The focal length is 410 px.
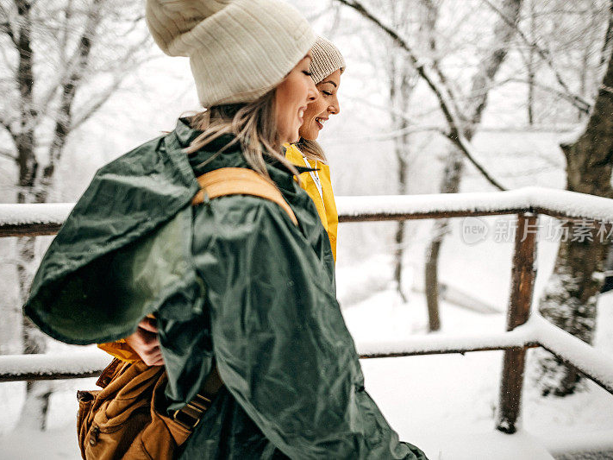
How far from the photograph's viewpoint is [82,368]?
5.94 ft

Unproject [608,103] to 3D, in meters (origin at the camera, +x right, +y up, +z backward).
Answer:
(2.72, 1.13, -3.66)

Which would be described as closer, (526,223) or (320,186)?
(320,186)

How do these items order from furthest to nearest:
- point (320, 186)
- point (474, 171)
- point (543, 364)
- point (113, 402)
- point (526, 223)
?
point (474, 171), point (543, 364), point (526, 223), point (320, 186), point (113, 402)

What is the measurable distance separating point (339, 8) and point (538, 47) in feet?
7.92

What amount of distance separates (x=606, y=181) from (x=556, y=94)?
155cm

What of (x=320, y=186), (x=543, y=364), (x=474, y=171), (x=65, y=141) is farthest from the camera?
(x=474, y=171)

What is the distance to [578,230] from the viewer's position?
379 centimetres

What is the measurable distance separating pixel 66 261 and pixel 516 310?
81.0 inches

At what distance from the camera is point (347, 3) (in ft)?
14.2

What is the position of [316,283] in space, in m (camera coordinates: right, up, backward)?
(0.02, -0.10, -0.77)

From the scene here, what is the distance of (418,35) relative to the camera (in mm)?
5597

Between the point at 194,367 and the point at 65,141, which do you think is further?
the point at 65,141

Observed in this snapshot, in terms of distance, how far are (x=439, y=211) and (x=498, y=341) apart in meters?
0.75

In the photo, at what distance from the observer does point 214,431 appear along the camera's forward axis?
2.78 ft

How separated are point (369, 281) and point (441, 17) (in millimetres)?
10093

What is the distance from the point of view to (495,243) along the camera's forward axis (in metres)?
10.6

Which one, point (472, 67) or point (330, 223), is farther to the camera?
point (472, 67)

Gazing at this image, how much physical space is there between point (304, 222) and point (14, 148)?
223 inches

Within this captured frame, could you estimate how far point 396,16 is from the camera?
5.68 meters

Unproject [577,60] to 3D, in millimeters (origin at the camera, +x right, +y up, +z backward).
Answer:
(3311, 2067, -4967)

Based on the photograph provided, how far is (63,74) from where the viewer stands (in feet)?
16.1

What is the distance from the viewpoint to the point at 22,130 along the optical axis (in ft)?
16.2
